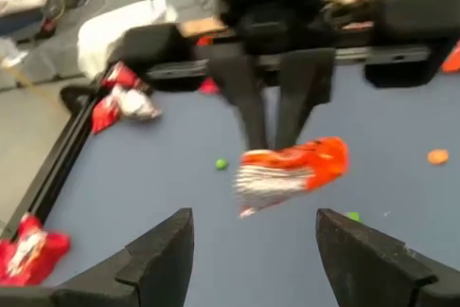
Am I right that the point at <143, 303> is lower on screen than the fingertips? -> Yes.
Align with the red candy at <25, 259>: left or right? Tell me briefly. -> Left, as far as I can tell.
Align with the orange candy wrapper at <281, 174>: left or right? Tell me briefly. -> Right, as far as I can tell.
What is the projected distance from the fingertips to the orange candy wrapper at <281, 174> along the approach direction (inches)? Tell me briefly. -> The orange candy wrapper at <281, 174>: 1.1 inches.
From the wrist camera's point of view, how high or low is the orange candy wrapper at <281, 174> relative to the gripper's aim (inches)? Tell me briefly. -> 0.4 inches up in the tool frame.
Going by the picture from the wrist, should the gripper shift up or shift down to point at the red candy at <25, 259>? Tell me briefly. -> Go down.
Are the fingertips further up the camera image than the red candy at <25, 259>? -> Yes.
